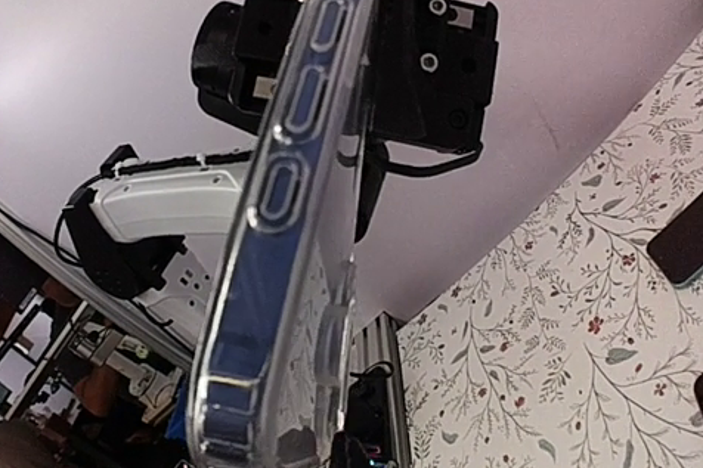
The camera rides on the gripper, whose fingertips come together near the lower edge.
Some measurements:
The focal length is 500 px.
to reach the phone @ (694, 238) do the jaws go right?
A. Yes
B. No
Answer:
A
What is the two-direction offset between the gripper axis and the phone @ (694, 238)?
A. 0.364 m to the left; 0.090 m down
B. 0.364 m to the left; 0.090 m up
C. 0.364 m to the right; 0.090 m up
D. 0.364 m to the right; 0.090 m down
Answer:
D
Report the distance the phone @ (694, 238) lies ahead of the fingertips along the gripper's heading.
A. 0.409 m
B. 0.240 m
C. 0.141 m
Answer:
B
